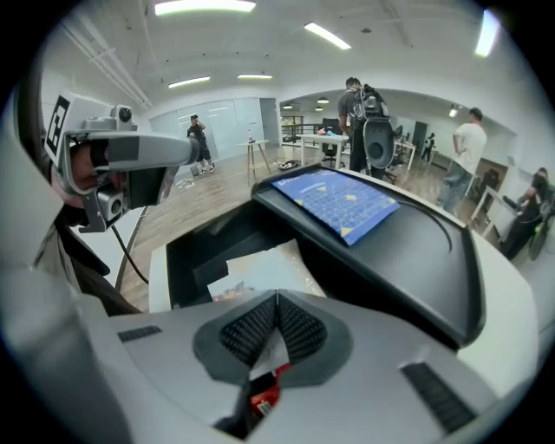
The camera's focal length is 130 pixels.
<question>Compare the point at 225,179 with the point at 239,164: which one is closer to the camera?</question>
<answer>point at 225,179</answer>
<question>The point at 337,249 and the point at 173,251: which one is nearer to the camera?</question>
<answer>point at 337,249</answer>
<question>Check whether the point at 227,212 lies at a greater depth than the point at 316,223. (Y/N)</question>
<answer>Y</answer>
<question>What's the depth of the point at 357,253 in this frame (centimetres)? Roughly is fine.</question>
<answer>8</answer>
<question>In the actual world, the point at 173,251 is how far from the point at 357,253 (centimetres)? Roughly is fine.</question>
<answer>18</answer>
